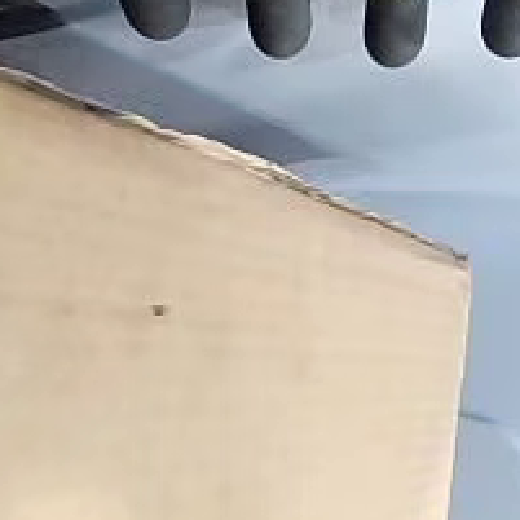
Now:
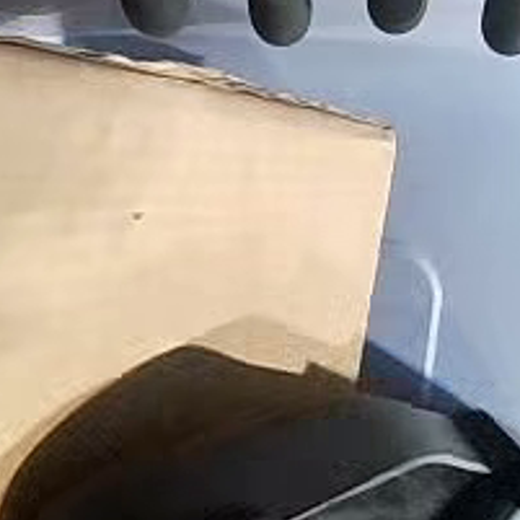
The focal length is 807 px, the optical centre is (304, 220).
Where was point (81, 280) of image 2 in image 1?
[82, 383]
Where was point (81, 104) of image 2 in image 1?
[92, 159]
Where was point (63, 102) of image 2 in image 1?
[69, 151]
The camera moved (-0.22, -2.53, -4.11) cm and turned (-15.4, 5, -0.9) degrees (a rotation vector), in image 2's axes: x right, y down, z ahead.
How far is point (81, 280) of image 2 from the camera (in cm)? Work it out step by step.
In image 1: (82, 383)
Lens distortion: small
Without the rotation = (82, 383) rotated by (15.4, -5, 0.9) degrees = (8, 161)
Parallax in y = 161 - 280 = -119 px
Pixels from centre = 161 - 220 = -59 px
Depth = (focal length * move down - pixels from centre * move ahead) / parallax = (807 * (-2.53) - (-59) * (-4.11)) / (-119) = (-2041.71 - 242.49) / (-119) = -2284.2 / (-119) = 19.2 cm
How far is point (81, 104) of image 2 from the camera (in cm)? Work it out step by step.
In image 1: (92, 159)
Lens distortion: small
Without the rotation = (92, 159) rotated by (15.4, -5, 0.9) degrees = (2, -79)
Parallax in y = -79 - 104 = -183 px
Pixels from centre = -79 - 220 = -299 px
Depth = (focal length * move down - pixels from centre * move ahead) / parallax = (807 * (-2.53) - (-299) * (-4.11)) / (-183) = (-2041.71 - 1228.89) / (-183) = -3270.6 / (-183) = 17.9 cm
